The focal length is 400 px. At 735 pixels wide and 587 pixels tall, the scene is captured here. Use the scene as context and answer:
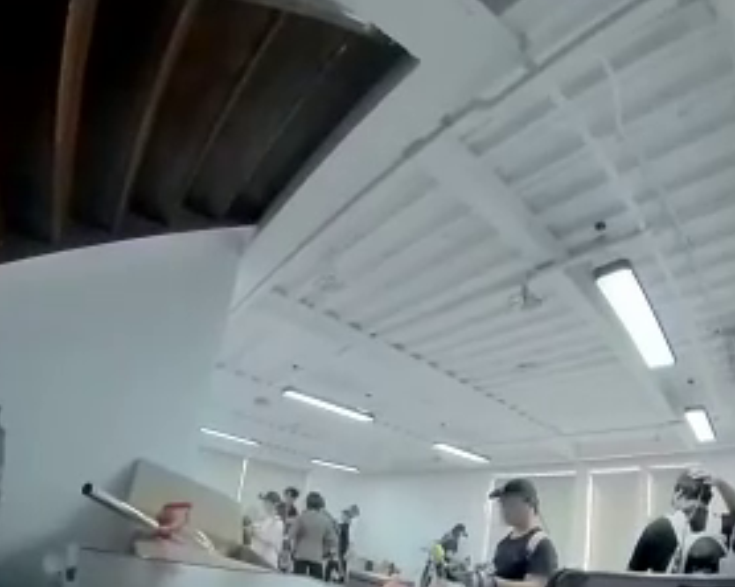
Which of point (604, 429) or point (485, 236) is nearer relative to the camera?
point (485, 236)

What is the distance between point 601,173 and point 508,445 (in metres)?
4.662

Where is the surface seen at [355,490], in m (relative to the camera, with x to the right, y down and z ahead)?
(-0.091, 2.554, 4.835)

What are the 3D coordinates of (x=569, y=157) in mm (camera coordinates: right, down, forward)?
(946, -673, 1937)

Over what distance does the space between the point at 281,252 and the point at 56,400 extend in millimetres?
1428

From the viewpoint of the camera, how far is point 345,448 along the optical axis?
16.046 feet

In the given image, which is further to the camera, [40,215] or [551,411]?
[551,411]

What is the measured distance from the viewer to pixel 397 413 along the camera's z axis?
4958 mm

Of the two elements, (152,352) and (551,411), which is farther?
(551,411)

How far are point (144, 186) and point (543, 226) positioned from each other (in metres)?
2.048

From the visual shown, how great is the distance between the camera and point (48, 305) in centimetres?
141.0

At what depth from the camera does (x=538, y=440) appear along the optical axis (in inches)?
212.60

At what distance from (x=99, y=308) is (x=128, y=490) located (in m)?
0.837

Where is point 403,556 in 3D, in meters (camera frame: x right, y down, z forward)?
(0.607, 3.382, 4.532)

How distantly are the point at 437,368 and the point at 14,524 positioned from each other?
12.142ft

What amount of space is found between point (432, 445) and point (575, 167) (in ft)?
14.085

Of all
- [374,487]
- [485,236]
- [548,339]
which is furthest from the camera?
[374,487]

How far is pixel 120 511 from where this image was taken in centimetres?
85.0

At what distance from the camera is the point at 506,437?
17.966 ft

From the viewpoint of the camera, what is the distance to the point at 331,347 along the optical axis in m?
3.814

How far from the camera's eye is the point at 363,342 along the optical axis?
3631 mm

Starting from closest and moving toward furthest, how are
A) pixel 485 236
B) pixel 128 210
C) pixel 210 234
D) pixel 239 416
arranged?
pixel 128 210 → pixel 210 234 → pixel 485 236 → pixel 239 416

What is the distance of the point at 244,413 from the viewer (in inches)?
174.57
